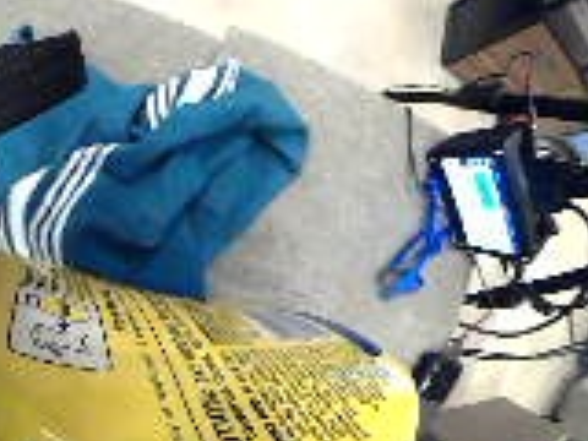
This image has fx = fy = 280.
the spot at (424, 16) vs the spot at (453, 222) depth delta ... 62.4 cm
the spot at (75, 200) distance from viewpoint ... 11.1 cm
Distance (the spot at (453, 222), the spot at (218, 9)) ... 87.5 cm
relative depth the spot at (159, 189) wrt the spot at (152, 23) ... -5.0 cm
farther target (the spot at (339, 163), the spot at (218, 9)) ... The spot at (218, 9)
